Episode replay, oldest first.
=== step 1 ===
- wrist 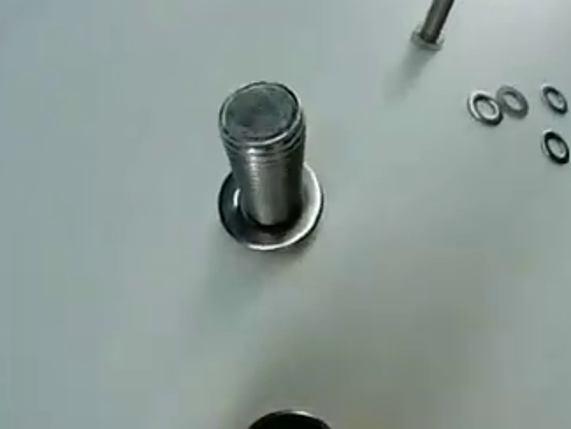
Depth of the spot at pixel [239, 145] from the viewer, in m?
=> Around 0.079 metres.
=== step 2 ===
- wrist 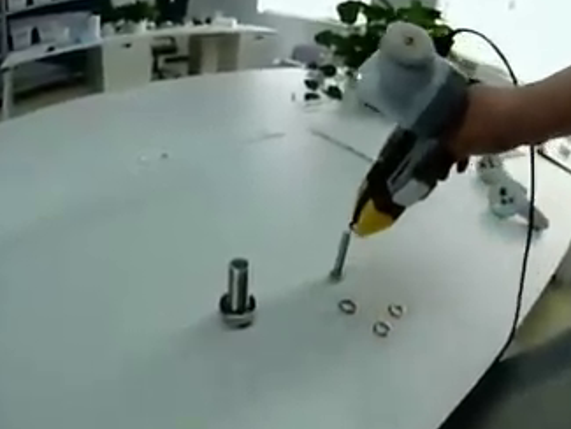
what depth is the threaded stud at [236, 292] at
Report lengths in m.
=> Its depth is about 0.328 metres.
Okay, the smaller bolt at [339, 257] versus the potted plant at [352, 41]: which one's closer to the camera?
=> That would be the smaller bolt.
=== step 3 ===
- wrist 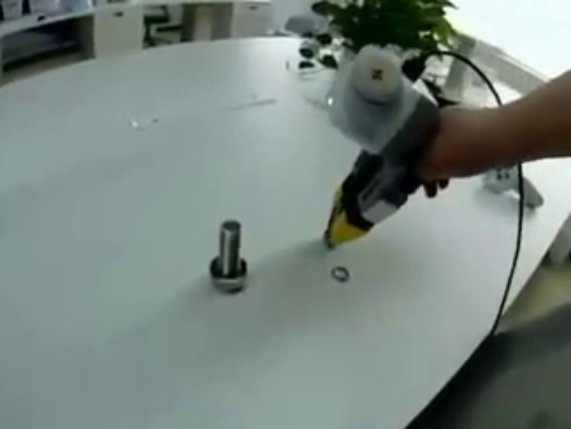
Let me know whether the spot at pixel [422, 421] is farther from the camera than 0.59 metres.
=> Nope.
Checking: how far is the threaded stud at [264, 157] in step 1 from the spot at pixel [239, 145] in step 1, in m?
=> It's about 0.007 metres.
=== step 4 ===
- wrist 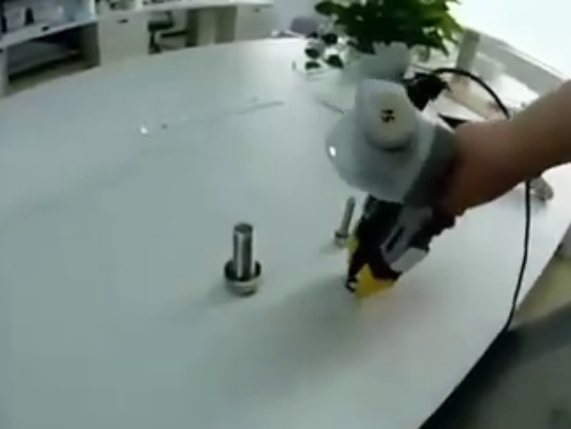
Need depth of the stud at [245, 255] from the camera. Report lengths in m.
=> Approximately 0.324 metres.
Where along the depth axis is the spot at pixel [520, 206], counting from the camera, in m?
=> 0.555 metres from the camera.
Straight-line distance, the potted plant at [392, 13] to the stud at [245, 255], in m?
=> About 0.885 metres.
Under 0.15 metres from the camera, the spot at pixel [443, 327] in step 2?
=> Nope.
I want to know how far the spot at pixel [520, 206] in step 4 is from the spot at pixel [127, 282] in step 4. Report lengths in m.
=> Just about 0.609 metres.
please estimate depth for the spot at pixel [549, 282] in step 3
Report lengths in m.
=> 1.779 metres from the camera.
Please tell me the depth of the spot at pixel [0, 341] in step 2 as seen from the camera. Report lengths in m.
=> I'd estimate 0.284 metres.
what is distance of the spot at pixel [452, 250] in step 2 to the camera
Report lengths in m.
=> Maybe 0.497 metres.
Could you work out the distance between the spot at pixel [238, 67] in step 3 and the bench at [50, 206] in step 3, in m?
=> 0.674 metres or so.
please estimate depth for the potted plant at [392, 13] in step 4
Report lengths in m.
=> It's 0.889 metres away.
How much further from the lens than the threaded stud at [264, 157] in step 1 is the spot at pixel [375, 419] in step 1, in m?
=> I'd say 0.034 metres.
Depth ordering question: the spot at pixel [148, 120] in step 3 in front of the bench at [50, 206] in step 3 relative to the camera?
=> Nope.
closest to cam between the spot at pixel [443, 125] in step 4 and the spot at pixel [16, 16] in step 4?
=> The spot at pixel [443, 125] in step 4, it seems.
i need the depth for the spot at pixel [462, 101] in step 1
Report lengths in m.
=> 0.161 metres, roughly.
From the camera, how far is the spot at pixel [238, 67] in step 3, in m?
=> I'd estimate 0.941 metres.
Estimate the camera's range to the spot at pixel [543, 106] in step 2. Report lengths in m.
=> Roughly 0.231 metres from the viewpoint.
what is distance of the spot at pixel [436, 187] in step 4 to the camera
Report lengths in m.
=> Approximately 0.255 metres.
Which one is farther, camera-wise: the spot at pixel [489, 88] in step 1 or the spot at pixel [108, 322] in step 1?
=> Farther: the spot at pixel [489, 88] in step 1
